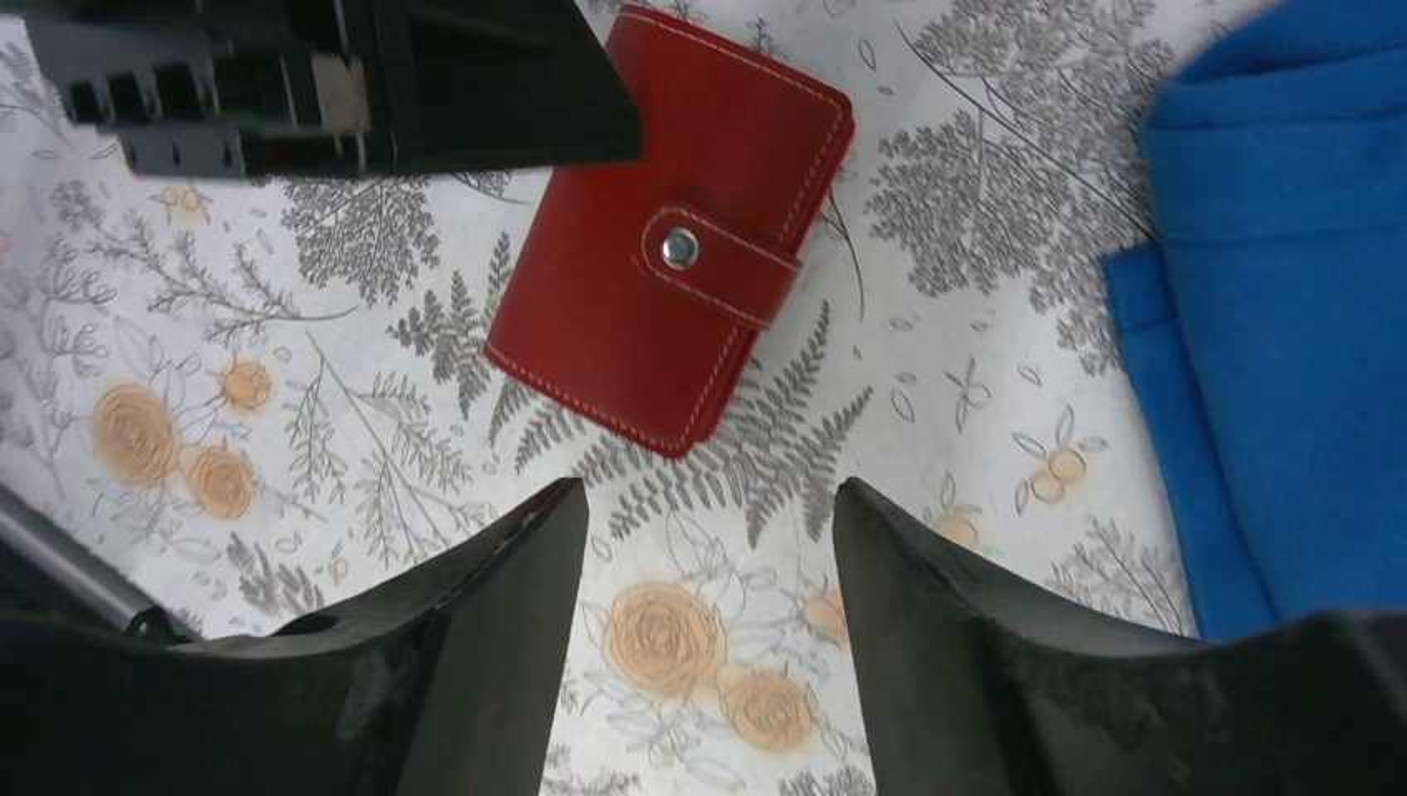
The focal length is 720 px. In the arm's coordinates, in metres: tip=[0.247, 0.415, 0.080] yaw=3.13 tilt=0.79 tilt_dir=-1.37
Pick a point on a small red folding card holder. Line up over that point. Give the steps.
Small red folding card holder: pixel (657, 269)
Where the gripper would land: (760, 441)
Offset right in the image ≈ -0.022 m
Offset up in the image ≈ 0.050 m
Image right, in the arm's axes = (cos(yaw), sin(yaw)) = (cos(3.13), sin(3.13)) = (-1.000, 0.012)
Image up, in the arm's axes = (-sin(yaw), cos(yaw)) = (-0.012, -1.000)
Move = offset right · image right + offset up · image up = -0.022 · (-1.000, 0.012) + 0.050 · (-0.012, -1.000) = (0.021, -0.050) m
Goal = tip + move = (0.247, 0.415) + (0.021, -0.050) = (0.268, 0.365) m
Distance to move = √(0.021² + (-0.050)²) = 0.054 m
Lined up to begin with (within 0.02 m)? 0.054 ≥ 0.02, so no
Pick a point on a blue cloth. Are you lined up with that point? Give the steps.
Blue cloth: pixel (1258, 302)
Where the gripper would land: (760, 441)
Offset right in the image ≈ 0.117 m
Offset up in the image ≈ 0.039 m
Image right, in the arm's axes = (cos(yaw), sin(yaw)) = (cos(3.13), sin(3.13)) = (-1.000, 0.012)
Image up, in the arm's axes = (-sin(yaw), cos(yaw)) = (-0.012, -1.000)
Move = offset right · image right + offset up · image up = 0.117 · (-1.000, 0.012) + 0.039 · (-0.012, -1.000) = (-0.117, -0.038) m
Goal = tip + move = (0.247, 0.415) + (-0.117, -0.038) = (0.130, 0.377) m
Distance to move = √((-0.117)² + (-0.038)²) = 0.123 m
Lined up (within 0.02 m)? 0.123 ≥ 0.02, so no
